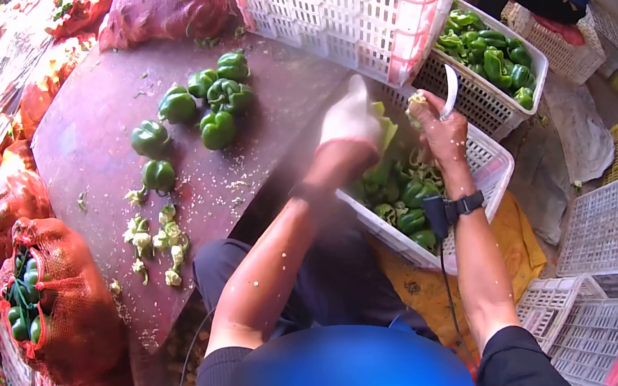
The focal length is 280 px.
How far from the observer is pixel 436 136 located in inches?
15.30

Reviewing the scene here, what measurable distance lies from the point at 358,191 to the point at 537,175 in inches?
28.54

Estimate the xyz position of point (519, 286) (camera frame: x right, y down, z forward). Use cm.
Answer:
(69.0, 32.0, 68.1)

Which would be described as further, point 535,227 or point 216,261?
point 535,227

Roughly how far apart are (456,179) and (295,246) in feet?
0.846

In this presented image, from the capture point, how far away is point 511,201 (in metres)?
0.765

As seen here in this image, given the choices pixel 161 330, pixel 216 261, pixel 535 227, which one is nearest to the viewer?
pixel 216 261

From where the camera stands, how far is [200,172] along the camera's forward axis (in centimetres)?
59.7

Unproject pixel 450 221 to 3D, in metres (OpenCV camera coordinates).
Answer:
(0.213, 0.044, 0.377)

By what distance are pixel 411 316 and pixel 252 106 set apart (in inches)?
21.75

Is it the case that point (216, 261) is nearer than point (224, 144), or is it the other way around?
point (216, 261)

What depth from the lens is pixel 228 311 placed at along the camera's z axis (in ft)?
0.959

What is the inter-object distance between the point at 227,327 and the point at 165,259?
0.367 metres

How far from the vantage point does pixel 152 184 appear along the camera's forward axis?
548 mm

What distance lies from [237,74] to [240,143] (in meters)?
0.181

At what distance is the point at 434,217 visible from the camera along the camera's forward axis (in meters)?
0.400

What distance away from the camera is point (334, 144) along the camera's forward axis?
13.66 inches

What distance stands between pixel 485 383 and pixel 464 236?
8.86 inches

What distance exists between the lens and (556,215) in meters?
0.725

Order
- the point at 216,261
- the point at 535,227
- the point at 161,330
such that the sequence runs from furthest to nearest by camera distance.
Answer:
1. the point at 535,227
2. the point at 161,330
3. the point at 216,261

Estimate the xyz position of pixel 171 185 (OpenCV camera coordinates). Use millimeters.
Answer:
(-320, -16, 584)

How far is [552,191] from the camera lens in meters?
0.739
